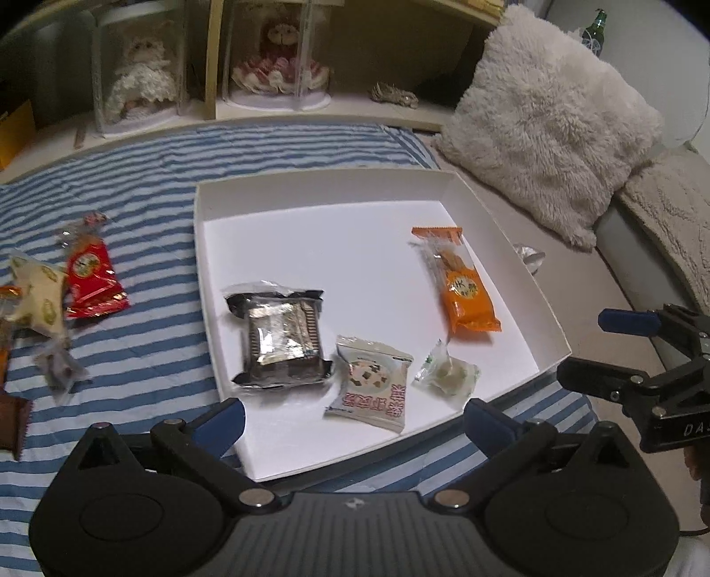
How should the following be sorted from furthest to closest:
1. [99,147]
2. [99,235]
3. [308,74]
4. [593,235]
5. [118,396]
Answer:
[593,235] → [308,74] → [99,147] → [99,235] → [118,396]

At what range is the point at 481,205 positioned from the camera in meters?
0.366

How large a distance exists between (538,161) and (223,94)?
54.9 cm

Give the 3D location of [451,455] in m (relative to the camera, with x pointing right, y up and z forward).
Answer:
(0.082, -0.110, 0.254)

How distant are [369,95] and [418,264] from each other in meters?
0.472

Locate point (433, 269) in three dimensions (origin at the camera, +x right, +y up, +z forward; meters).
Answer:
(0.085, 0.058, 0.343)

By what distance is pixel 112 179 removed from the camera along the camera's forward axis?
1.002 ft

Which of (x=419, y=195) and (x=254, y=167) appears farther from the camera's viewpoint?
(x=419, y=195)

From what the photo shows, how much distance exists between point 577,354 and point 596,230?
33.7 centimetres

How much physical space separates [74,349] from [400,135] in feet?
1.859

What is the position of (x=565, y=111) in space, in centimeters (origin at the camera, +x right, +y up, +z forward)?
(33.2, 33.4, 36.0)

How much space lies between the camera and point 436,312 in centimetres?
32.6

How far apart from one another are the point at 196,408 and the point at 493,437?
0.207 metres

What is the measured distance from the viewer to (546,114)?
0.379 metres

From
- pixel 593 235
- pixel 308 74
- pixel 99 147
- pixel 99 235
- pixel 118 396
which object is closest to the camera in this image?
pixel 118 396

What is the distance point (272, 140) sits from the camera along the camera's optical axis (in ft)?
1.347

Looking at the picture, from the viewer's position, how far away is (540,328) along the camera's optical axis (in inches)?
12.67

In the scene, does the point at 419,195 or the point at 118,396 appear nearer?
the point at 118,396

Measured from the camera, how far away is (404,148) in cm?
47.4

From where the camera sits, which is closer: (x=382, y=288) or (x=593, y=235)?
(x=382, y=288)

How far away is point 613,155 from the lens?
1.236ft

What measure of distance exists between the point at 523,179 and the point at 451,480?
1.567 ft

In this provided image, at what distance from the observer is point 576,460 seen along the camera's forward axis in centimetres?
6.2
